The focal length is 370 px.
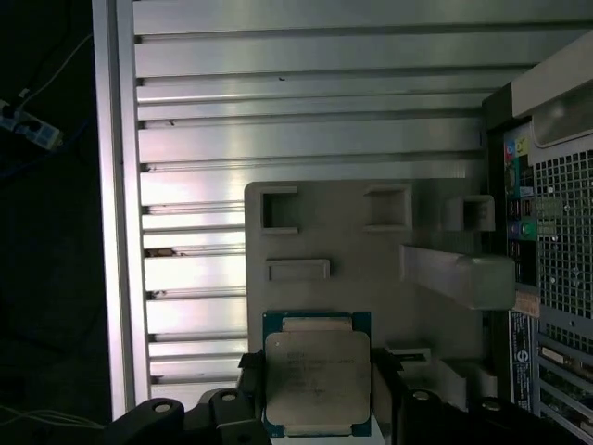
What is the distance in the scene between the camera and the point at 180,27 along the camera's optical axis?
0.336 metres

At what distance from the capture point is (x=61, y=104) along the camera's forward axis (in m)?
1.142

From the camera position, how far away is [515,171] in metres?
0.309

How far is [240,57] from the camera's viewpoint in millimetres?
338

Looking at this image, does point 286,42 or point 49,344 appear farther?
point 49,344

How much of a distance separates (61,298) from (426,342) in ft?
3.906

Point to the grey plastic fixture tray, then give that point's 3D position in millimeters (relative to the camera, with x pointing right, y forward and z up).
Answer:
(352, 246), at (51, 335, -17)

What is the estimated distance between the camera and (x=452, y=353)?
33.9 centimetres

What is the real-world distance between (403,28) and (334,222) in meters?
0.193

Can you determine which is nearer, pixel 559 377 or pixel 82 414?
pixel 559 377

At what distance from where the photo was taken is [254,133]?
33.9 centimetres

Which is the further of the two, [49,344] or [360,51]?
[49,344]

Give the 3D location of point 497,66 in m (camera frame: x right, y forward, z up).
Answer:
(0.189, 0.341, 0.151)

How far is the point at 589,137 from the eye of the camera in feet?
0.761

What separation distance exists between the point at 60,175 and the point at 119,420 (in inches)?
50.19

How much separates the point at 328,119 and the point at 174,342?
0.830 ft

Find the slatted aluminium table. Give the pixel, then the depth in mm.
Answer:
(279, 92), 339 mm

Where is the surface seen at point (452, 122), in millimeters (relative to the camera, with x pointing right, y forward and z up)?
(146, 341, 98)

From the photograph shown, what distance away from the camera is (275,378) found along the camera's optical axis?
144 millimetres

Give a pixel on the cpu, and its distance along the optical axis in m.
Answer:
(318, 377), 0.144 m
